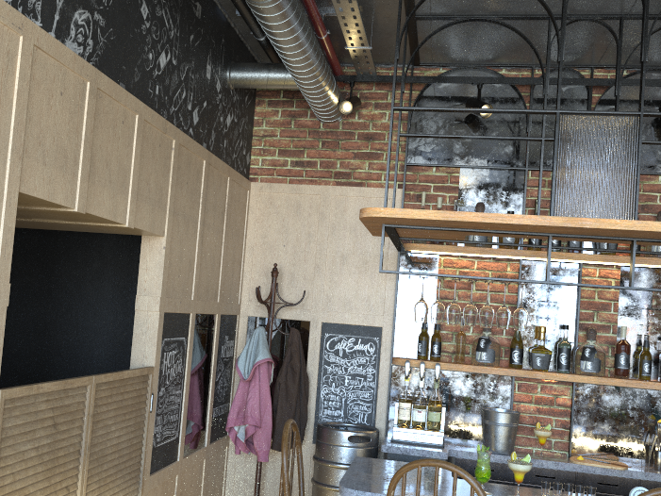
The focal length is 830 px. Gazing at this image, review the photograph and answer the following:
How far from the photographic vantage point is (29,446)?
264 cm

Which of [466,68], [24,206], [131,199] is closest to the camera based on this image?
[24,206]

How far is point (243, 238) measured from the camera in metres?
5.38

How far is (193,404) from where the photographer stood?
14.7 ft

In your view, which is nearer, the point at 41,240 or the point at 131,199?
the point at 131,199

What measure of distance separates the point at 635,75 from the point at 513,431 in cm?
224

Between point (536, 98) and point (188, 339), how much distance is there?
103 inches

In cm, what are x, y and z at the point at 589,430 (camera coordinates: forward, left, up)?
(506, -152, -107)

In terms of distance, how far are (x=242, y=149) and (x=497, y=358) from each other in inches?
79.3

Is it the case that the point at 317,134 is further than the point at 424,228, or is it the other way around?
the point at 317,134

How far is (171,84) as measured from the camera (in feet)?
12.6

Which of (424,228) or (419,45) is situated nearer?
(424,228)

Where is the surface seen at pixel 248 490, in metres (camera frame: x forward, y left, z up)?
(5.28, 0.52, -1.55)

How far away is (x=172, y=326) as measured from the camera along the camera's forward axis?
4.03 meters

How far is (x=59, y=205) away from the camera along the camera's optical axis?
9.09 feet

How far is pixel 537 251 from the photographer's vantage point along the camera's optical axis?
16.6 feet

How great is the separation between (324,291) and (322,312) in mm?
133

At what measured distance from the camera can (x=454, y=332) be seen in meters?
5.22

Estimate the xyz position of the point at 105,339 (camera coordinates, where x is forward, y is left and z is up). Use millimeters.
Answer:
(4888, 1352, -554)

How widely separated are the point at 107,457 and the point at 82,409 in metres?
0.36

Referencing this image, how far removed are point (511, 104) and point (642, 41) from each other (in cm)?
151

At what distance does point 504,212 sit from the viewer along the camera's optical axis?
206 inches

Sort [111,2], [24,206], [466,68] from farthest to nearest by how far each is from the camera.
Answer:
[466,68]
[111,2]
[24,206]
